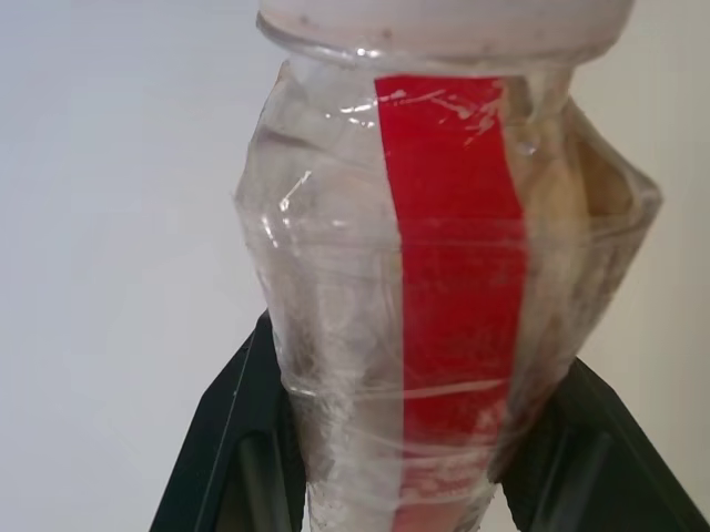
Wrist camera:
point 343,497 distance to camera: 7.3 centimetres.
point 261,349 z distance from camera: 7.1 centimetres.
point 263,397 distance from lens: 6.4 centimetres.
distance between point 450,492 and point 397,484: 0.9 centimetres.
